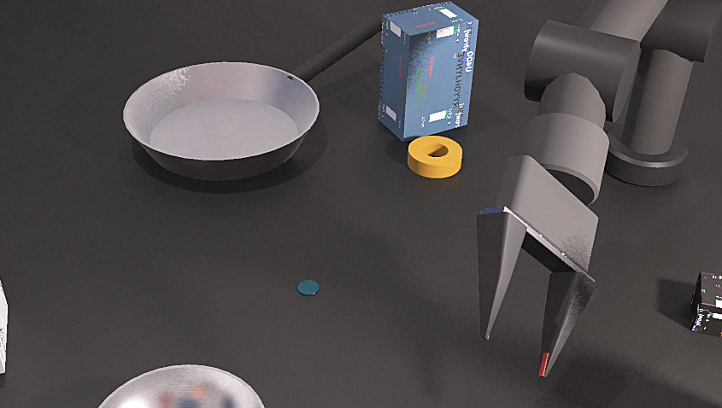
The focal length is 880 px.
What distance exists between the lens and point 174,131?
3.684 ft

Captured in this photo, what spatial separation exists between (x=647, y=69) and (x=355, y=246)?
0.387 meters

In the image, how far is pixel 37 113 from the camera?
3.804 feet

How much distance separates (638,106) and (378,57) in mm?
424

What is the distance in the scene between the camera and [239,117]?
3.791 feet

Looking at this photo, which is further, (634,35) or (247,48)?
(247,48)

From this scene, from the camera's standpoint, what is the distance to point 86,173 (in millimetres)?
1050

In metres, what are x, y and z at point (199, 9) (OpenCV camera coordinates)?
(-0.262, -0.315, 1.432)

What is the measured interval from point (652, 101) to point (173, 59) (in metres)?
0.676

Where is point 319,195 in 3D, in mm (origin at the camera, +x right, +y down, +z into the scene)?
(-48, -9, 1026)

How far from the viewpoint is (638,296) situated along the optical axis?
0.899m

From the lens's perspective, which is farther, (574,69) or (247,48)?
(247,48)

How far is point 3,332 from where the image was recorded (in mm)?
819

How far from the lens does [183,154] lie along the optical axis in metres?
1.082

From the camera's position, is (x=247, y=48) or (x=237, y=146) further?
(x=247, y=48)

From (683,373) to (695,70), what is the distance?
0.634 metres

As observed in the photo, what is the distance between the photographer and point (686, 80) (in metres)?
1.000
